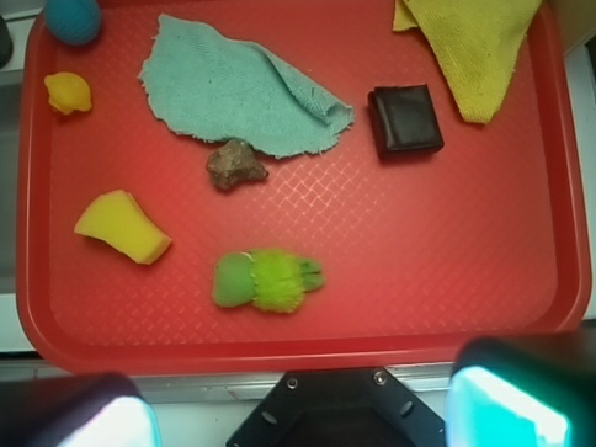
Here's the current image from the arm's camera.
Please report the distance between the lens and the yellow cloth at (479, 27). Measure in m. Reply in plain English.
The distance from the camera to the yellow cloth at (479, 27) is 0.296 m.

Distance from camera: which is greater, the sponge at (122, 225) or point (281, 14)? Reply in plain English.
Between the sponge at (122, 225) and point (281, 14), the more distant from the lens is point (281, 14).

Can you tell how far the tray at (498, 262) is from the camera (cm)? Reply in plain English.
The tray at (498, 262) sits 29.3 cm from the camera.

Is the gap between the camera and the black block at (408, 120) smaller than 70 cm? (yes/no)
Yes.

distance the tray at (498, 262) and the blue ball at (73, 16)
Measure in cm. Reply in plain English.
The distance separating the tray at (498, 262) and the blue ball at (73, 16) is roughly 35.7 cm.

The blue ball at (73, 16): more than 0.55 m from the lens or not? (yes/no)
No.

